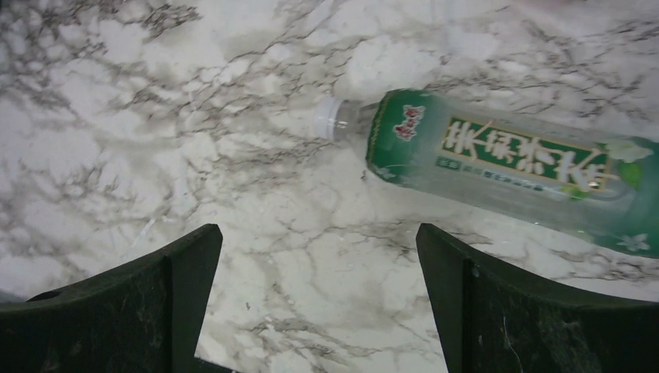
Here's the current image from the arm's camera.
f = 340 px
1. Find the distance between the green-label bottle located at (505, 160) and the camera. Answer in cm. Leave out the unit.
18.5
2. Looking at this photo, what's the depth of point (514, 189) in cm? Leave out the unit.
18.6
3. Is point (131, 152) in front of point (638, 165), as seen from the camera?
no
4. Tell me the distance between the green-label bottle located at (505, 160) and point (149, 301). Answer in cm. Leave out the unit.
17.9
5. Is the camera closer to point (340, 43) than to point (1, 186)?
yes
